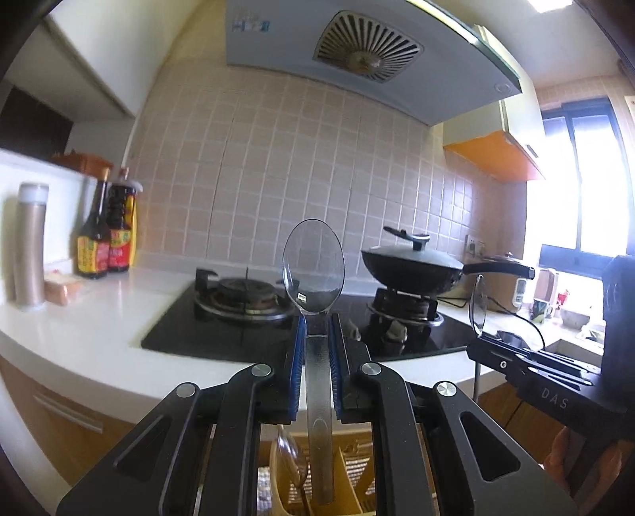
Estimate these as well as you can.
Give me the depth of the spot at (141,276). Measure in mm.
543 millimeters from the camera.
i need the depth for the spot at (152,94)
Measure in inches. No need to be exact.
22 inches or so.
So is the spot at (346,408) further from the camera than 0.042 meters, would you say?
yes
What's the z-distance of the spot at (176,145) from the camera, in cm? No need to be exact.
Depth: 63 centimeters.
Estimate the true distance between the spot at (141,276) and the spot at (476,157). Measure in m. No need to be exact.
I'd say 1.41 meters.
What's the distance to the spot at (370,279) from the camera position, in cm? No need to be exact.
The spot at (370,279) sits about 90 centimeters away.
